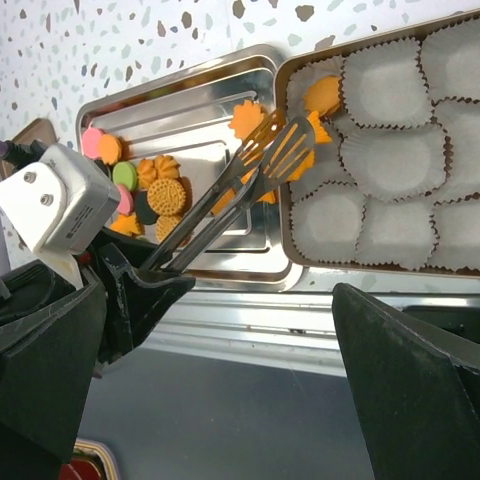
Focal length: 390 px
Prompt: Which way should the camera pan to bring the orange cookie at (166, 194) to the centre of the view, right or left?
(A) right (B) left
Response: (B) left

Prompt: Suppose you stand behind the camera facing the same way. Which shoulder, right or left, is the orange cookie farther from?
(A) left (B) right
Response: (B) right

